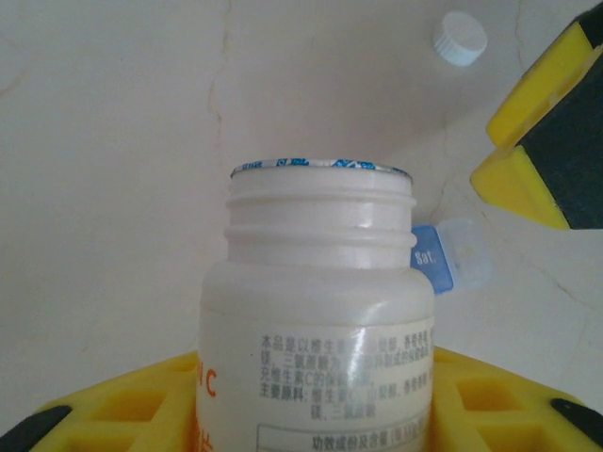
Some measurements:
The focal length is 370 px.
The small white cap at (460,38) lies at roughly 29.0 cm from the camera.
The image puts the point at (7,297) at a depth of 16.7 cm.
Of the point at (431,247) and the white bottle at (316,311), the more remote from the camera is the point at (431,247).
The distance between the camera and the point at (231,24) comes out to 24.8 cm.
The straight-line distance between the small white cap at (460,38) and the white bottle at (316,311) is 31.0 cm.
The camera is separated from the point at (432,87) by 28.0 cm.
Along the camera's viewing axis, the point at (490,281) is 23.7 cm out.
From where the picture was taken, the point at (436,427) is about 6.1 cm away.
